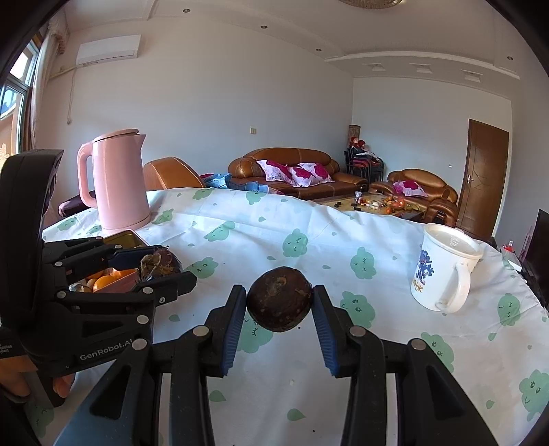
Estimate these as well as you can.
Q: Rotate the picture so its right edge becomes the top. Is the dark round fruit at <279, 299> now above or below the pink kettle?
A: Above.
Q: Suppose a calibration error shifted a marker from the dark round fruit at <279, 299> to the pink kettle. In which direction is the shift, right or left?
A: Left.
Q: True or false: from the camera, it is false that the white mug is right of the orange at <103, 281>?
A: False.
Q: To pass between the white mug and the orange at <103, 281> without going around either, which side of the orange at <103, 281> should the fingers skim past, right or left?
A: Right.
